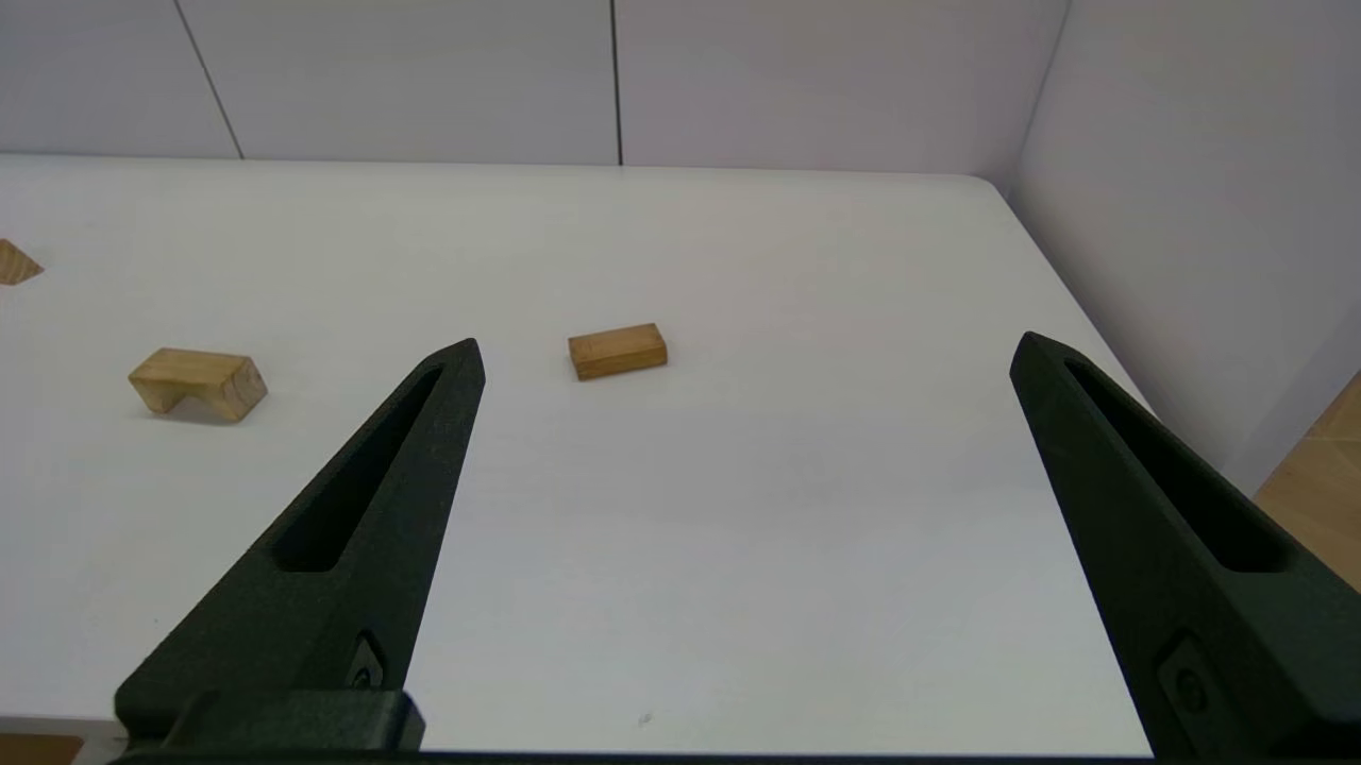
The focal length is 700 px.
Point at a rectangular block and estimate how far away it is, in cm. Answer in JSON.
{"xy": [618, 352], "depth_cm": 44.7}
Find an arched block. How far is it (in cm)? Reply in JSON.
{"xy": [197, 383], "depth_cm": 40.9}
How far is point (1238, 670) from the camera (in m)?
0.07
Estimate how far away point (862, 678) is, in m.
0.30
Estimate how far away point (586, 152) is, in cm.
67.5
